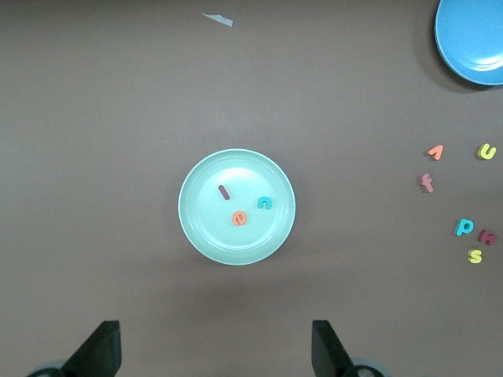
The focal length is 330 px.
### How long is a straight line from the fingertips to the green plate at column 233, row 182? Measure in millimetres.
411

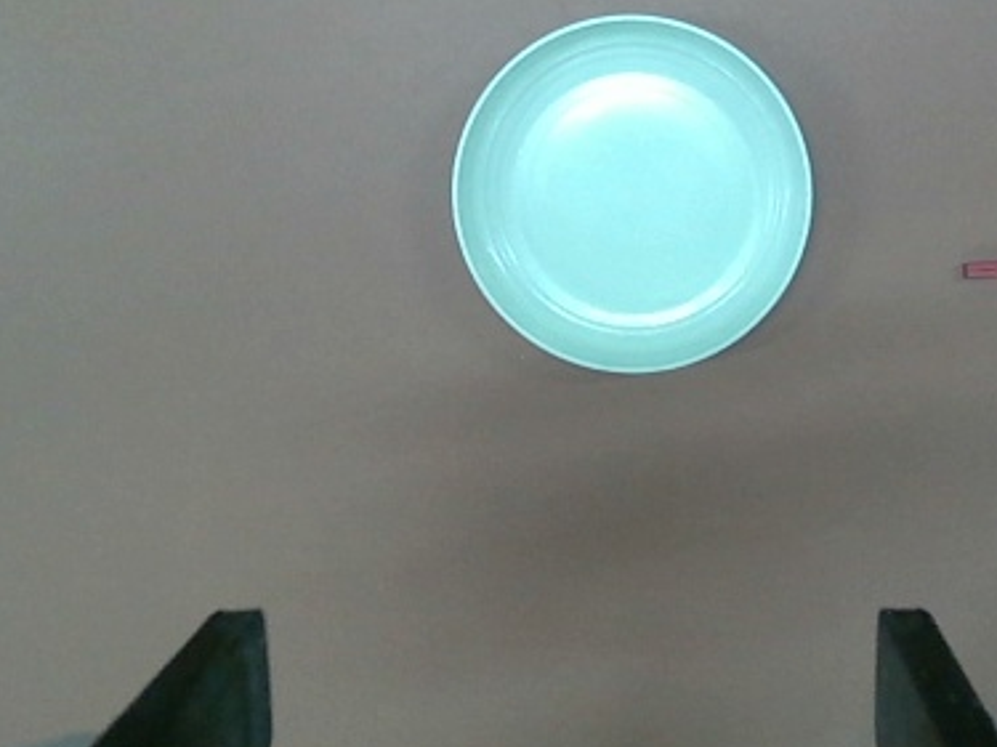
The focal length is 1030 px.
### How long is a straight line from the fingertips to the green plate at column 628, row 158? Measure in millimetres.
432

